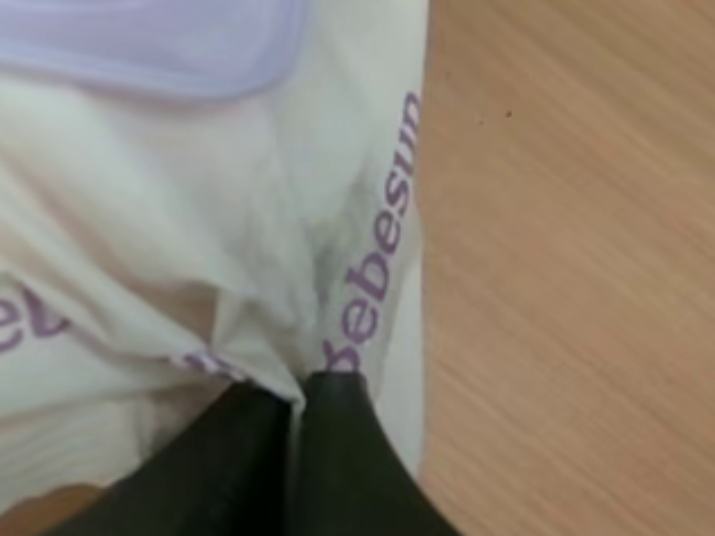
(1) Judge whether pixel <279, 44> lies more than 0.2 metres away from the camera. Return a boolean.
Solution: false
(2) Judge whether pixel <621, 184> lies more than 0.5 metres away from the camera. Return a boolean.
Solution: false
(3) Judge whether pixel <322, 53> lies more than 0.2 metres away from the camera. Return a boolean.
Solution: false
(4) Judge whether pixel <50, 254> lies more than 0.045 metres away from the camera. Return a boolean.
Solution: true
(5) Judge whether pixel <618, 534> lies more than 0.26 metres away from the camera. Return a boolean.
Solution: false
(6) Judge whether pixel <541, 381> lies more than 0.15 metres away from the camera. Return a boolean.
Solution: true
